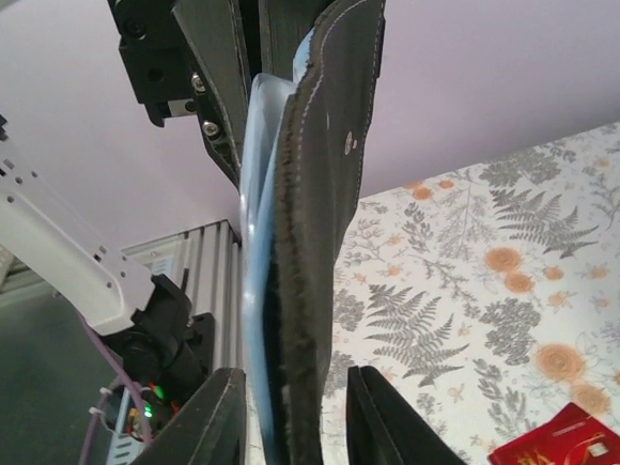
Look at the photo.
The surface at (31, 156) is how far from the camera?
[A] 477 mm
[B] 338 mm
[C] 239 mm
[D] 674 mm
D

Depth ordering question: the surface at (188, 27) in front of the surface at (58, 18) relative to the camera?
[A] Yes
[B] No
A

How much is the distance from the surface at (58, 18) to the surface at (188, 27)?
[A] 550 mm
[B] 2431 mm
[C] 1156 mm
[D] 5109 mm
A

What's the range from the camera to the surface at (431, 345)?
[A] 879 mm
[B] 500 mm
B

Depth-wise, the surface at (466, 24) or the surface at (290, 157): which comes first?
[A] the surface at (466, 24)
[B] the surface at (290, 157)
B

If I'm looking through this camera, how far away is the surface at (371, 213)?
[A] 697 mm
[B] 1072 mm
A

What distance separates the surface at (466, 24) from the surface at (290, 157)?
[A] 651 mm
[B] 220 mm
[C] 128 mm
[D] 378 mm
A

